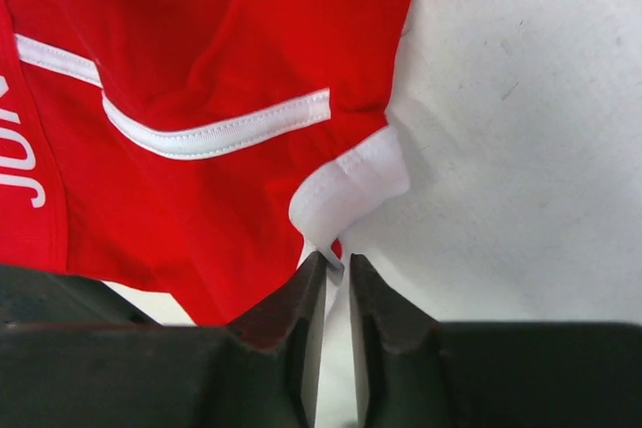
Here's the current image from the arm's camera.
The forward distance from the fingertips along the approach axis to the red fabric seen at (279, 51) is 4.1cm.
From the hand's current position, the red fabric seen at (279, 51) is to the left.
